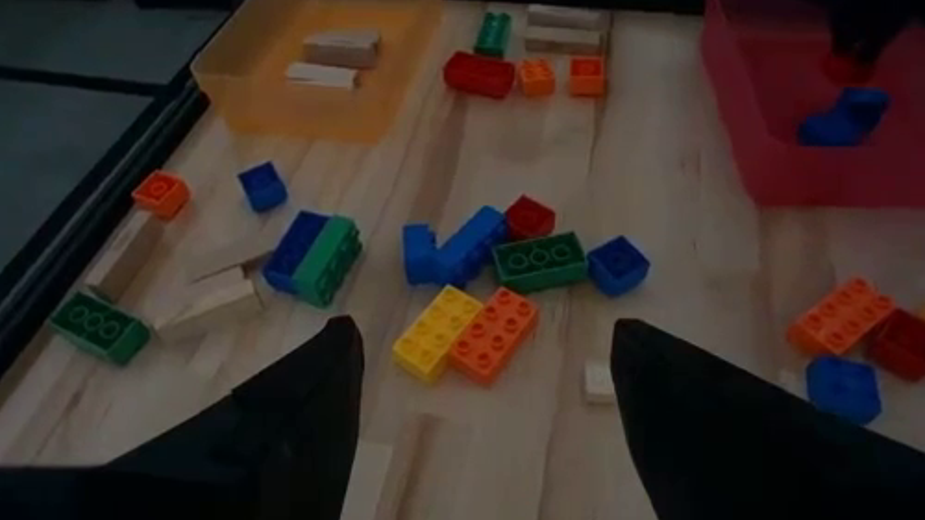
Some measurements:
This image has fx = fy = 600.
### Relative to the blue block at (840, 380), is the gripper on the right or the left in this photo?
Left.

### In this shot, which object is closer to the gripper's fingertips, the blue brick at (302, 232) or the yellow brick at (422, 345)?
The yellow brick.

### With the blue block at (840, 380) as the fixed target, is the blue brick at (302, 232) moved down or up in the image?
Down.

